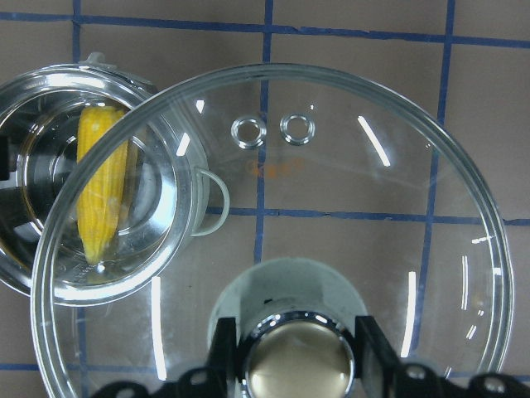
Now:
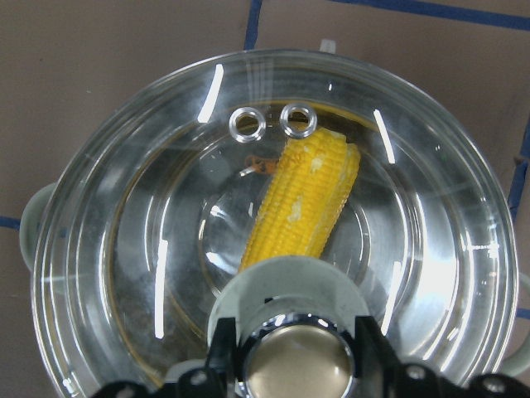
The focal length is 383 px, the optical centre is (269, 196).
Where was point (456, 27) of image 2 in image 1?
[204, 36]
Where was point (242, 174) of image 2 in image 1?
[68, 140]
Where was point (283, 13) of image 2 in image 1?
[93, 38]
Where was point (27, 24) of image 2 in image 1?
out of view
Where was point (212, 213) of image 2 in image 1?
[56, 168]
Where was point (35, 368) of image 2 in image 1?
out of view
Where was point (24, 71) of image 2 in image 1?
out of view
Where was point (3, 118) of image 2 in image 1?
out of view
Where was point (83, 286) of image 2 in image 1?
out of view
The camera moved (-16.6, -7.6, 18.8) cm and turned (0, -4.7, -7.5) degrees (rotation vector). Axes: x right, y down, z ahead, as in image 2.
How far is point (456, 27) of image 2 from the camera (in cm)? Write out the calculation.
In image 1: (204, 36)
Lens distortion: small
With the camera's turn undone = (204, 36) rotated by (0, 4.7, 7.5) degrees = (257, 32)
Parallax in x = 257 − 456 = -199 px
Pixels from centre = 257 − 269 = -12 px
Depth = (focal length × move right − pixels from centre × move ahead) / parallax = (383 × (-16.6) − (-12) × 18.8) / (-199) = (-6357.8 − (-225.6)) / (-199) = -6132.2 / (-199) = 30.8 cm
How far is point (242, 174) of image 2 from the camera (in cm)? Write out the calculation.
In image 1: (68, 140)
Lens distortion: small
With the camera's turn undone = (68, 140) rotated by (0, 4.7, 7.5) degrees = (115, 119)
Parallax in x = 115 − 242 = -127 px
Pixels from centre = 115 − 269 = -154 px
Depth = (focal length × move right − pixels from centre × move ahead) / parallax = (383 × (-16.6) − (-154) × 18.8) / (-127) = (-6357.8 − (-2895.2)) / (-127) = -3462.6 / (-127) = 27.3 cm
